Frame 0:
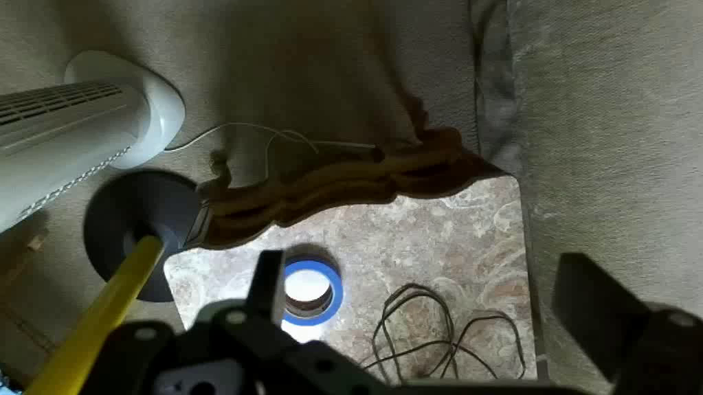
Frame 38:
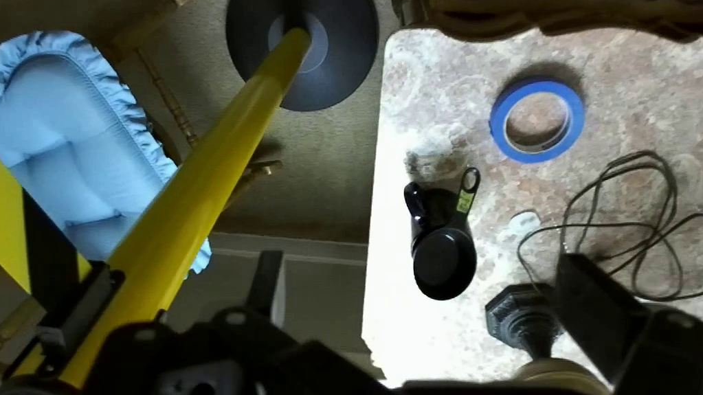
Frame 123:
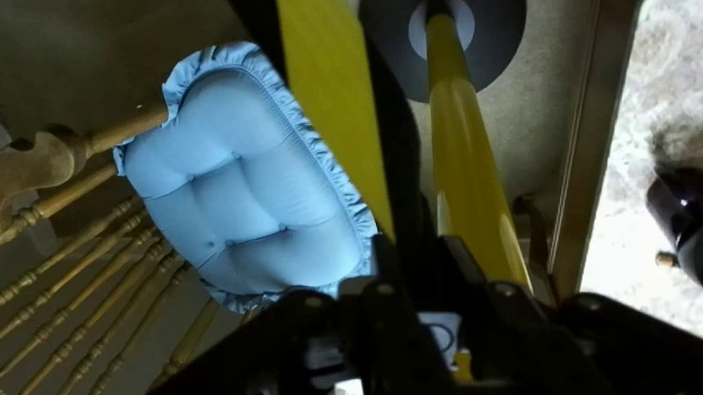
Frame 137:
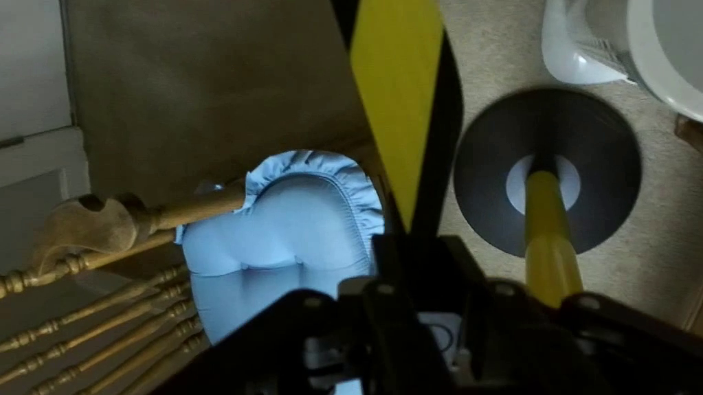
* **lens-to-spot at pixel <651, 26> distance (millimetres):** 297
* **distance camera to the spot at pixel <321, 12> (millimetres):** 1088
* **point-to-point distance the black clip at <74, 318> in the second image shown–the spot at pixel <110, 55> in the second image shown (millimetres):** 725
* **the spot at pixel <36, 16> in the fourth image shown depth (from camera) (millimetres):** 1199
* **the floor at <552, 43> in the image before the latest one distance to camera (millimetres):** 1125
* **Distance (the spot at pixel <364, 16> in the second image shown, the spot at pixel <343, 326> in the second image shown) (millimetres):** 729
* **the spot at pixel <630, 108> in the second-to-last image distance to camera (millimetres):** 618
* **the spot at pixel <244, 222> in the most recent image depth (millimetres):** 767
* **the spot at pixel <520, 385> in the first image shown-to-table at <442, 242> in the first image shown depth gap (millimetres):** 666
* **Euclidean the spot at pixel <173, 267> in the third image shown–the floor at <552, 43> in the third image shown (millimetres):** 932
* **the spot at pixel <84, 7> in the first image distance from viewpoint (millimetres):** 1104
